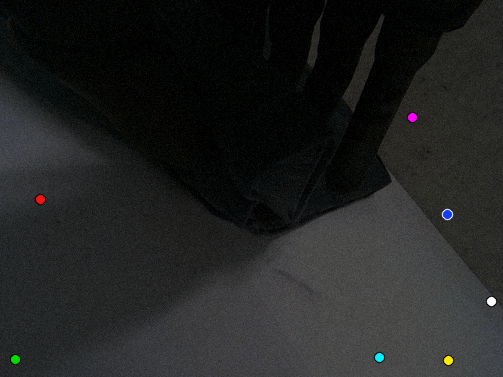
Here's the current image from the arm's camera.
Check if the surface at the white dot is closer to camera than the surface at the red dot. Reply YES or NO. NO
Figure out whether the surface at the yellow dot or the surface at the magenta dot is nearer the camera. the surface at the yellow dot
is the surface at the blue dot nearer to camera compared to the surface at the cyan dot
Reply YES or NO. NO
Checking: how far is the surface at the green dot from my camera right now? 98 mm
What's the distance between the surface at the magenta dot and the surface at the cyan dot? 518 mm
